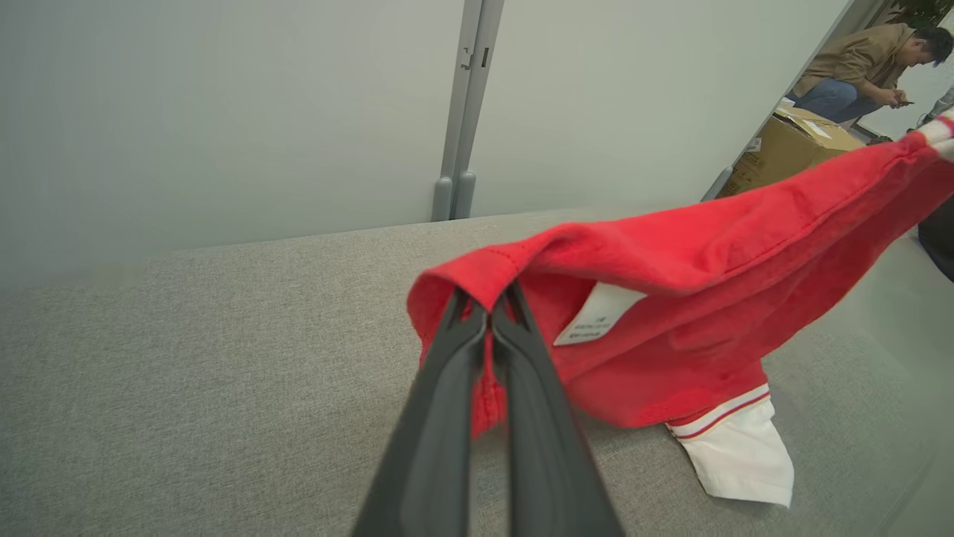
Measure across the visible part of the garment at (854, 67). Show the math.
Real span ≈ 26.5 cm
Edges: (851, 34), (856, 87)
Apparent span = √((856 − 851)² + (87 − 34)²) = 53 px
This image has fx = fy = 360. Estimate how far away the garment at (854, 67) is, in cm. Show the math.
Depth = focal length × real span ÷ apparent span = 360 × 26.5 ÷ 53 = 180.0 cm
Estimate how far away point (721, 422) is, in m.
0.296
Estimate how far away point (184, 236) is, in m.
0.534
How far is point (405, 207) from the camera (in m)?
0.723
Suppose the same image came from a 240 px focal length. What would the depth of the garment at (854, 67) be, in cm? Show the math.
Depth = focal length × real span ÷ apparent span = 240 × 26.5 ÷ 53 = 120.0 cm
